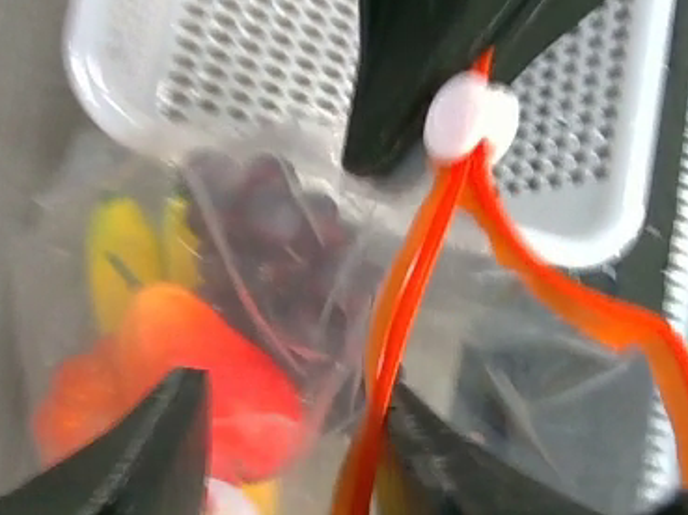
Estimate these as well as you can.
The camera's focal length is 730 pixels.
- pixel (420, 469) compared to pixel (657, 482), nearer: pixel (420, 469)
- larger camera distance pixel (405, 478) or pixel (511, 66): pixel (511, 66)
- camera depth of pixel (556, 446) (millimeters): 446
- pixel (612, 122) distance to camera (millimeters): 368
